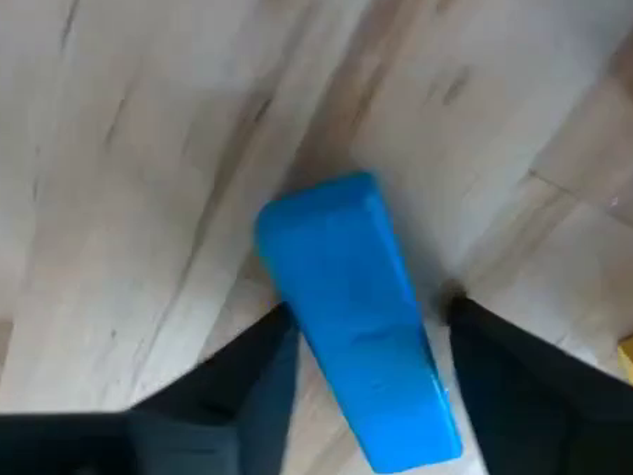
**Question:** If I'm looking through this camera, how far away is the spot at (217, 243)? Round it.
**Answer:** About 10cm

**Question:** Is the spot at (440, 188) more distant from the camera than 4cm? (Y/N)
**Answer:** Y

**Question:** Depth estimate for the spot at (322, 105), please. Round it.
**Answer:** About 9cm

